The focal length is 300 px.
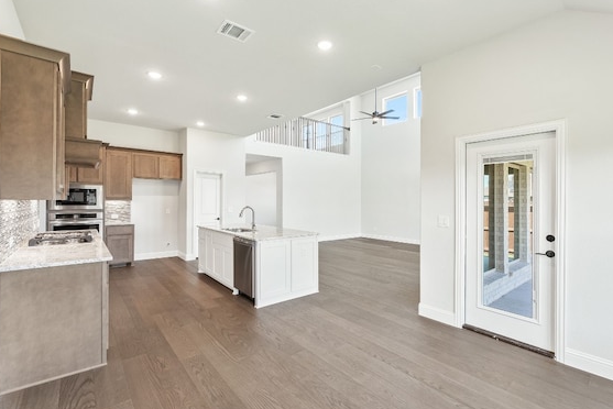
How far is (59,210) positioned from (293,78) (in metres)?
4.64

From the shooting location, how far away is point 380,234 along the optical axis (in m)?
10.0

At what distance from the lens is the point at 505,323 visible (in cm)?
287

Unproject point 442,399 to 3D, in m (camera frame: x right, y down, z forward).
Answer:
(0.94, 1.34, 2.05)

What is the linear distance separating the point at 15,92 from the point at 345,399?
122 inches

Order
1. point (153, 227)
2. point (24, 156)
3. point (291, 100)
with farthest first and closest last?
point (153, 227)
point (291, 100)
point (24, 156)

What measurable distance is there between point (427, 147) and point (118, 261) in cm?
597

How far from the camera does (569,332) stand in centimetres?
244

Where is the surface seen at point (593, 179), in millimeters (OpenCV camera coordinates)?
(2294, -199, 2312)

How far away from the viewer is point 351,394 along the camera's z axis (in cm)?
213

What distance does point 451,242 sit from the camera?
10.6ft

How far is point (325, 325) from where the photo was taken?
3.29m

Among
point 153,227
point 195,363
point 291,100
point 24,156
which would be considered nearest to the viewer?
point 24,156

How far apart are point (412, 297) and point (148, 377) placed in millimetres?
3219

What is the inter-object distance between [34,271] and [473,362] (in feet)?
11.6

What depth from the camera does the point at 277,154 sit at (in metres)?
8.90

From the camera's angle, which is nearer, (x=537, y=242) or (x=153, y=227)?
(x=537, y=242)

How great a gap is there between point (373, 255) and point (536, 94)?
5179 mm

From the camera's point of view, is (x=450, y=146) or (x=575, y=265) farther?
(x=450, y=146)

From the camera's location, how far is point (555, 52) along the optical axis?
249 centimetres

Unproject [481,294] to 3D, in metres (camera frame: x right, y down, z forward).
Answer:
(1.81, 0.92, 3.05)

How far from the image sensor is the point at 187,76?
13.1ft
